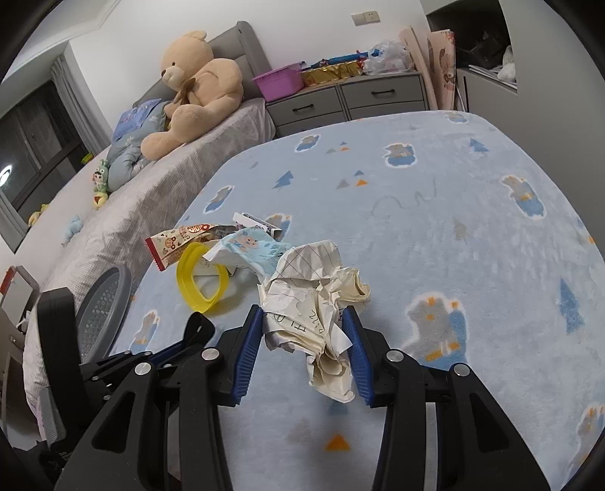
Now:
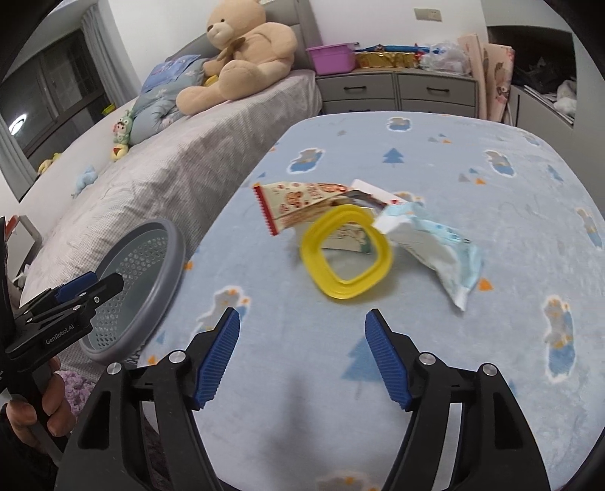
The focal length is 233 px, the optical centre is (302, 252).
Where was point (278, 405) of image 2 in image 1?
hidden
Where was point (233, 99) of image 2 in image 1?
[188, 142]
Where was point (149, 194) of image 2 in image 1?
[116, 242]
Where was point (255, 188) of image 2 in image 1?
[146, 239]
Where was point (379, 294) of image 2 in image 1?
[230, 307]
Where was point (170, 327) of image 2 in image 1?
[120, 343]
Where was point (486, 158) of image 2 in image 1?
[383, 155]
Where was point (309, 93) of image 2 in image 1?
[259, 122]
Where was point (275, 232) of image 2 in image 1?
[162, 269]
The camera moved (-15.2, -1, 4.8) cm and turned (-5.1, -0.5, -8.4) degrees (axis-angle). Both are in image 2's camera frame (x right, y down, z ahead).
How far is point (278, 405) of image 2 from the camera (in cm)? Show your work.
In image 1: hidden, so can't triangulate
Estimated depth ≈ 15.4 cm
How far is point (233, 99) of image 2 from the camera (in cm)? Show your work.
In image 1: (188, 142)
Lens distortion: too large to triangulate
Estimated depth ≈ 83.4 cm
